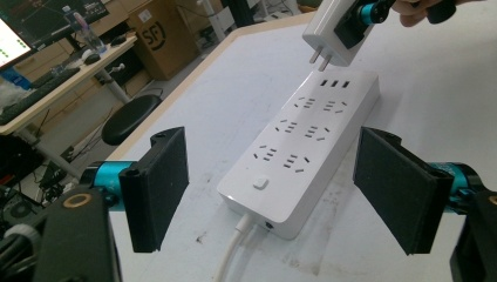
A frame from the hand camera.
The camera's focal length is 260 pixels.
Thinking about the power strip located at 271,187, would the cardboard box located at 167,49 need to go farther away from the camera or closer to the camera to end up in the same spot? closer
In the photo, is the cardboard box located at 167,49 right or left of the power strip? left
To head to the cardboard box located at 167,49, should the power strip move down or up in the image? up
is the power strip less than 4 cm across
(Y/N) N
